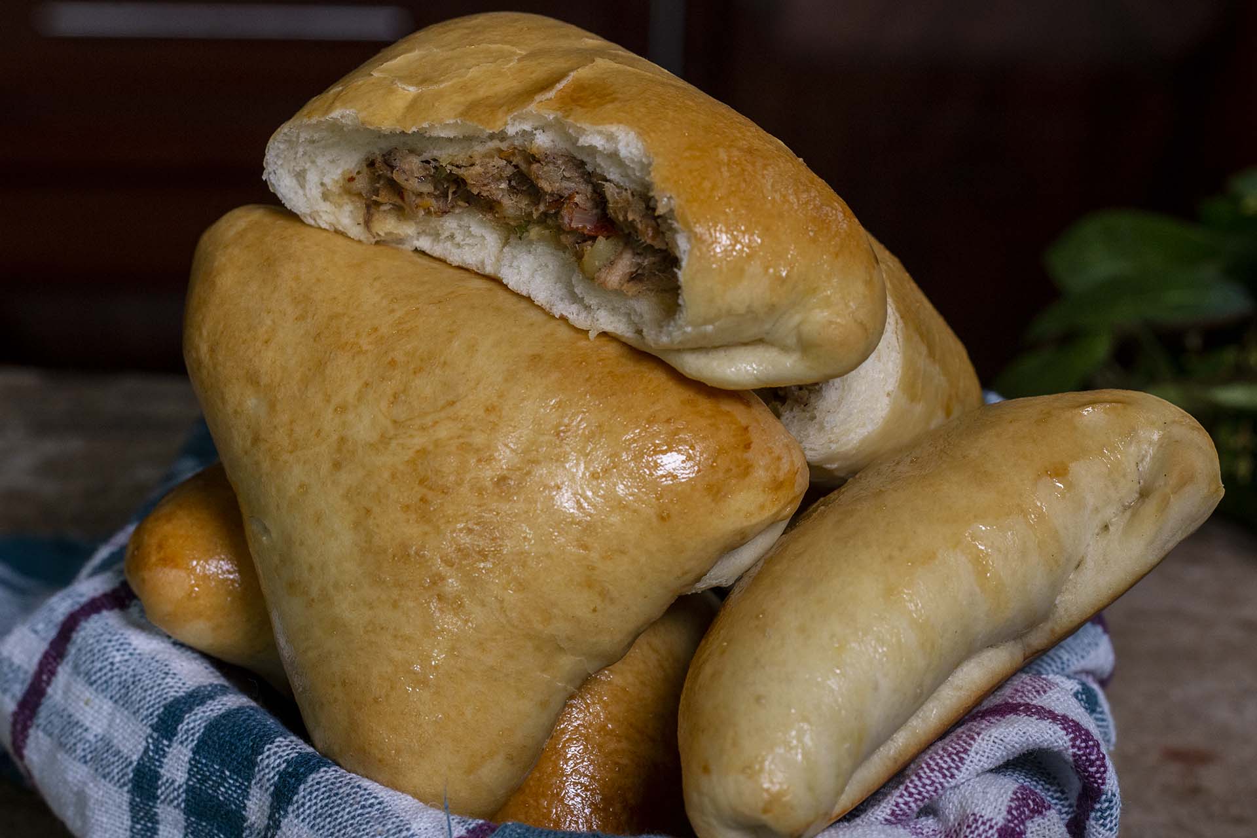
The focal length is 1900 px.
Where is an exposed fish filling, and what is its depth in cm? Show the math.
Pixel: (534, 206)
Endpoints: (368, 158), (675, 256)
Apparent size = √((675 - 368)² + (256 - 158)²) = 322 px
Physical size ≈ 5.8 cm
Depth = focal length · physical size / apparent size = 1900 · 5.8 / 322 = 34.2 cm
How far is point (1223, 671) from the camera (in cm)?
48.4
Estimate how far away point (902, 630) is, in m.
0.312
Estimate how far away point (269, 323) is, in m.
0.350
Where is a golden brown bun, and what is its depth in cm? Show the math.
Pixel: (455, 494)
Endpoints: (194, 268), (626, 645)
Apparent size = √((626 - 194)² + (645 - 268)²) = 573 px
Physical size ≈ 10.0 cm
Depth = focal length · physical size / apparent size = 1900 · 10.0 / 573 = 33.2 cm
